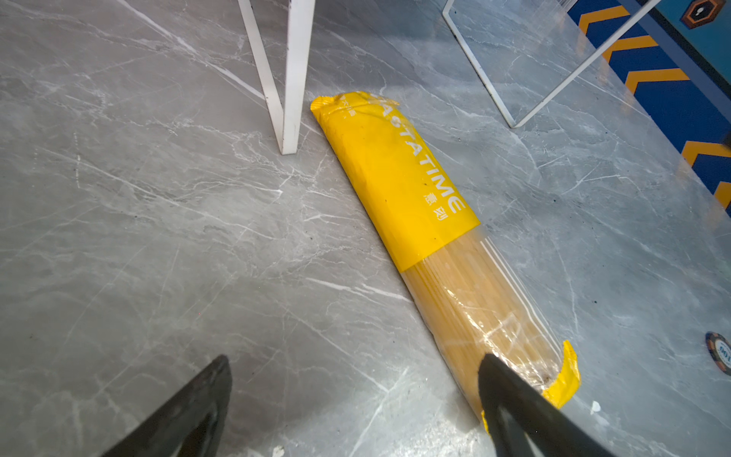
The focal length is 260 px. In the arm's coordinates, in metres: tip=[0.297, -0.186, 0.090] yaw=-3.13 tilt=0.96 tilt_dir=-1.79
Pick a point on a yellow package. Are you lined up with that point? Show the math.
Yellow package: at (473, 300)
Spot straight below the gripper: (321, 365)
Gap right in the picture ≈ 0.097 m
Gap up in the picture ≈ 0.037 m
Picture right, in the arm's axes = (cos(yaw), sin(yaw)) = (cos(-3.13), sin(-3.13)) = (-1.000, -0.012)
Picture up, in the arm's axes = (-sin(yaw), cos(yaw)) = (0.012, -1.000)
Move = gap right × picture right + gap up × picture up = 0.097 × (-1.000, -0.012) + 0.037 × (0.012, -1.000) = (-0.097, -0.038) m
Target = tip + move = (0.297, -0.186) + (-0.097, -0.038) = (0.200, -0.224) m
Distance to move = √((-0.097)² + (-0.038)²) = 0.104 m
Lined up (within 0.02 m)? 0.104 ≥ 0.02, so no
